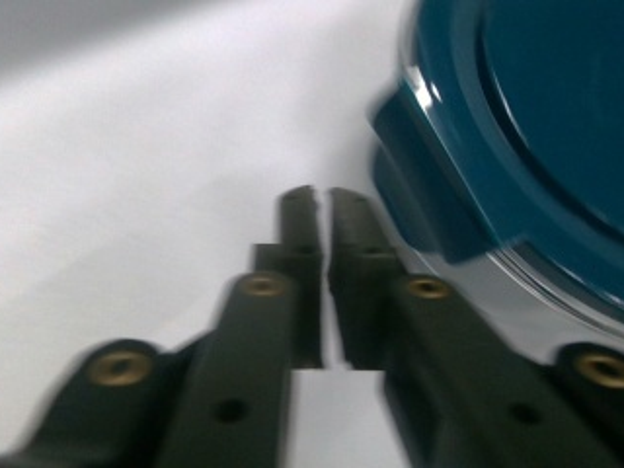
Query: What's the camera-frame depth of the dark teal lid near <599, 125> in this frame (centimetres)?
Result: Somewhere near 11.8 cm.
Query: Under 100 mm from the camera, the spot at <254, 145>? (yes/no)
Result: No.
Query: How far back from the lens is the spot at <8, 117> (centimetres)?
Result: Its depth is about 17.3 cm.
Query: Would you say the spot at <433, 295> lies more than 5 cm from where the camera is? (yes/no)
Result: Yes.
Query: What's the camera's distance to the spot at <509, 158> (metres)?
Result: I'd say 0.109 m.
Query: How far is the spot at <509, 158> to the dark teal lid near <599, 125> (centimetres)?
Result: About 3.1 cm.
